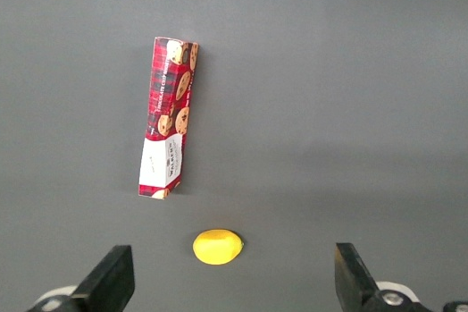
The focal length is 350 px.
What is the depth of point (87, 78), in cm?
54.7
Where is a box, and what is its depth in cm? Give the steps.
Position in the image: (174, 60)
Edge pixels: (156, 198), (177, 39)
Size in the image = sqrt((177 - 156)^2 + (198 - 39)^2) = 160 px
Physical size: about 22.7 cm
Distance = focal length * physical size / size in the image = 350 * 22.7 / 160 = 49.7 cm
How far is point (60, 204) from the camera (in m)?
0.588
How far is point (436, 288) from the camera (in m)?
0.642
